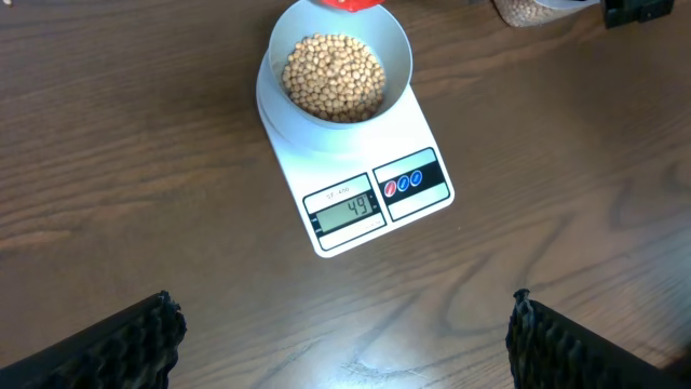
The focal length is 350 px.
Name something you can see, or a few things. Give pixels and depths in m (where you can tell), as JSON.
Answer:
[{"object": "beans", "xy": [332, 75], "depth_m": 0.316}, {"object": "grey display", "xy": [346, 208], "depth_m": 0.336}, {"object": "pale bowl", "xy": [400, 54], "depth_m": 0.307}, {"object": "white scale", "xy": [356, 162], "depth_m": 0.338}, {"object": "clear tub", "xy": [530, 11]}]

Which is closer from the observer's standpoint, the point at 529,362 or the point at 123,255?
the point at 529,362

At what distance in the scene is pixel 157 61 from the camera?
1.140ft

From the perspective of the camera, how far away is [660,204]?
0.412 metres

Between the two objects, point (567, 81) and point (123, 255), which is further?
point (567, 81)

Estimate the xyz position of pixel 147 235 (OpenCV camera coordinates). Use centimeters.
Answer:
(-18.7, 3.7, 32.2)

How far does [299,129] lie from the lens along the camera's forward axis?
30.6 cm

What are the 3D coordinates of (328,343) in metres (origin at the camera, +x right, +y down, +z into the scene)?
(-0.020, 0.141, 0.332)

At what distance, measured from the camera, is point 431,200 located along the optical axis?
1.155 feet

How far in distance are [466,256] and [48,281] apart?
39.2 cm

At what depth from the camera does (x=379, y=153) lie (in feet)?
1.126

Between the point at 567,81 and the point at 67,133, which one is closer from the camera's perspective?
the point at 67,133

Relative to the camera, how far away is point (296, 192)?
12.84 inches

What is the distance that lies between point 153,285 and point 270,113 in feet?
0.619

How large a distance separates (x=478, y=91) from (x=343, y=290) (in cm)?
26.5

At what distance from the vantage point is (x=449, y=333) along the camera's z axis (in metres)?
0.351

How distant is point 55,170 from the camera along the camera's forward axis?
31.8 cm

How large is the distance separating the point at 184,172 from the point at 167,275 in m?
0.097
